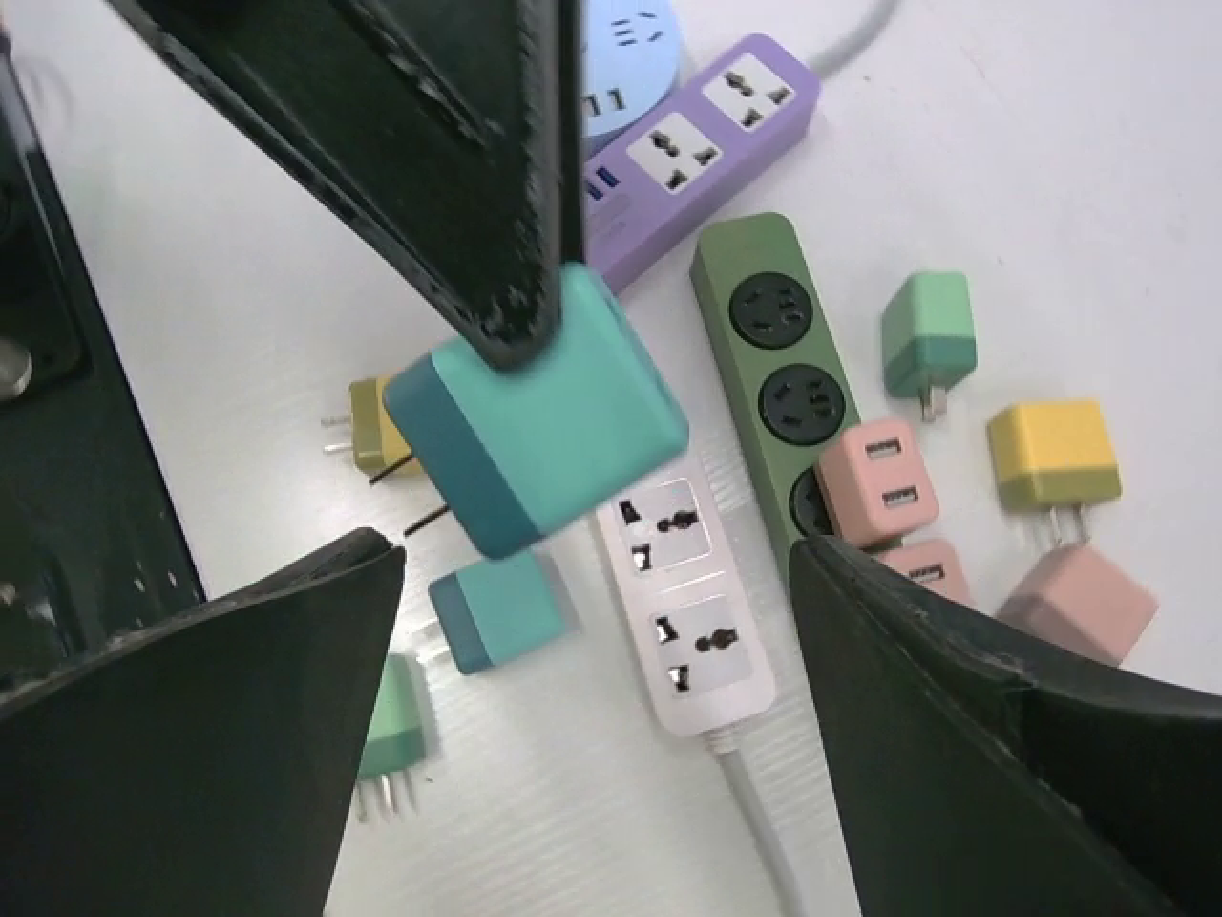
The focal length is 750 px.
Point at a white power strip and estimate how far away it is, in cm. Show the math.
Location: (694, 629)
Edges: (627, 617), (740, 579)
Span in pixels = √((740 − 627)² + (617 − 579)²) = 119 px
Actual span ≈ 4.7 cm
Depth = focal length × actual span ÷ span in pixels = 750 × 4.7 ÷ 119 = 29.6 cm
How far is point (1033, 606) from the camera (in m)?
0.301
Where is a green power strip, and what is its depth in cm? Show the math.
Location: (778, 362)
Edges: (731, 407), (845, 373)
Span in pixels = √((845 − 731)² + (407 − 373)²) = 119 px
Actual span ≈ 5.0 cm
Depth = focal length × actual span ÷ span in pixels = 750 × 5.0 ÷ 119 = 31.5 cm
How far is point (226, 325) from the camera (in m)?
0.364
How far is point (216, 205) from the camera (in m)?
0.381
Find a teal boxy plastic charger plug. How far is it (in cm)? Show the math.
Location: (537, 444)
Edges: (434, 480), (642, 348)
Span in pixels = √((642 − 434)² + (480 − 348)²) = 246 px
Actual span ≈ 4.6 cm
Depth = focal length × actual span ÷ span in pixels = 750 × 4.6 ÷ 246 = 14.0 cm
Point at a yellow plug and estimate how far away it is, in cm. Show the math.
Location: (375, 447)
Edges: (349, 392), (378, 473)
Span in pixels = √((378 − 349)² + (473 − 392)²) = 86 px
Actual span ≈ 3.9 cm
Depth = focal length × actual span ÷ span in pixels = 750 × 3.9 ÷ 86 = 34.0 cm
